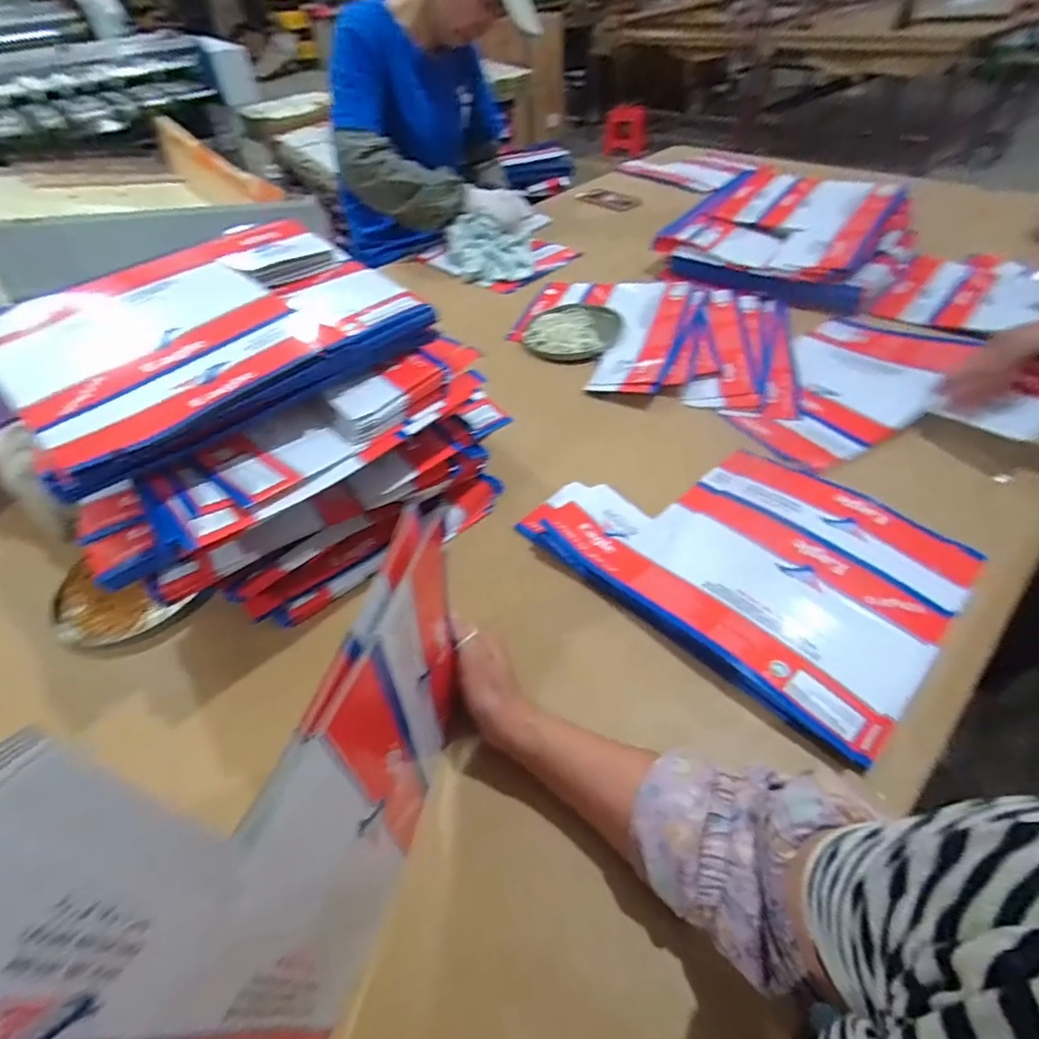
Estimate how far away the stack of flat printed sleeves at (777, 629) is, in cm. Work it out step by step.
Endpoints: (558, 490), (901, 718)
Actual size: about 44.9 cm
Size in the image = sqrt((901 - 558)^2 + (718 - 490)^2) = 412 px
Focal length: about 540 px
Depth = focal length * actual size / size in the image = 540 * 44.9 / 412 = 58.8 cm
